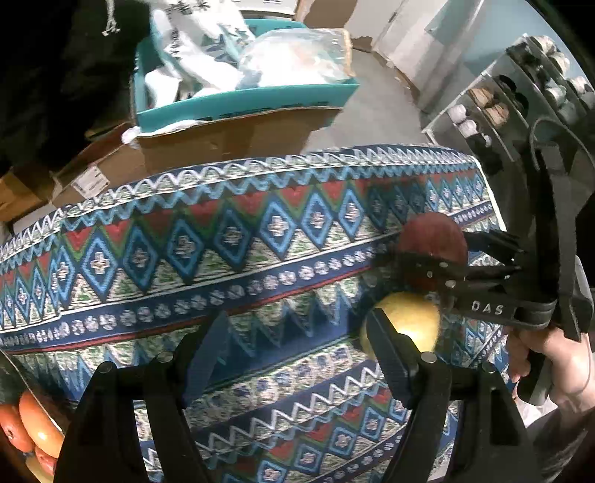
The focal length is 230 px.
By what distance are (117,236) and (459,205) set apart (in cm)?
40.7

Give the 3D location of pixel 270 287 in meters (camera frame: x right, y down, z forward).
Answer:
(-0.020, 0.028, 0.172)

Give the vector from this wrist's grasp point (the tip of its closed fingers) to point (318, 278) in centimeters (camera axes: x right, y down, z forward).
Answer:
(1.9, -1.2, 5.8)

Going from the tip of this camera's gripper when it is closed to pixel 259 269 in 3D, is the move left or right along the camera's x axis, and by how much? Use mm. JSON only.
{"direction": "left", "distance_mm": 27}

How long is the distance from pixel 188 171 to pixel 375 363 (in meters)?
0.233

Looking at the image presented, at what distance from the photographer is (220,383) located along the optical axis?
0.139 meters

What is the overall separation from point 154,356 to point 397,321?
175mm

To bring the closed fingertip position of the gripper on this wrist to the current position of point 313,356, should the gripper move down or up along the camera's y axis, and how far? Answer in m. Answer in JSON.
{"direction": "down", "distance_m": 0.052}

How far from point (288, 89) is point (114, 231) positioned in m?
0.276

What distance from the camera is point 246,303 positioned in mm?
164

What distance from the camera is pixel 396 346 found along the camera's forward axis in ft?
0.264

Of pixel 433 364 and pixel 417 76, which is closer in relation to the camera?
pixel 433 364

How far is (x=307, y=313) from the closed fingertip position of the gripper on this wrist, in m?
0.052

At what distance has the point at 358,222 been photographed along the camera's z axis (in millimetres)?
206

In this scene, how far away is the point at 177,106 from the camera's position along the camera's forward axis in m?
0.205

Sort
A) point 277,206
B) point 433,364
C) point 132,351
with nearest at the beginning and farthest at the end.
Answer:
1. point 433,364
2. point 132,351
3. point 277,206

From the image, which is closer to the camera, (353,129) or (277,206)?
(277,206)

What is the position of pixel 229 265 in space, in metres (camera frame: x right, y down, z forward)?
(-0.050, 0.011, 0.164)

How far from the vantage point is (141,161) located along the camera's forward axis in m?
0.405

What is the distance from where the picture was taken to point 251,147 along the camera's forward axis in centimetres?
35.9

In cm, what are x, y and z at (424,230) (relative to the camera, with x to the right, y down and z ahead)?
(10.6, -1.7, 16.7)

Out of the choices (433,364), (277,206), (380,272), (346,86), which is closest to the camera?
(433,364)

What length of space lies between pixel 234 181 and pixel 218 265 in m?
0.064

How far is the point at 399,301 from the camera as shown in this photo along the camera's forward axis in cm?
16.3

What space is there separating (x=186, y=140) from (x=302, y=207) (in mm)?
215

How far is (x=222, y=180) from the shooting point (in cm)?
16.0
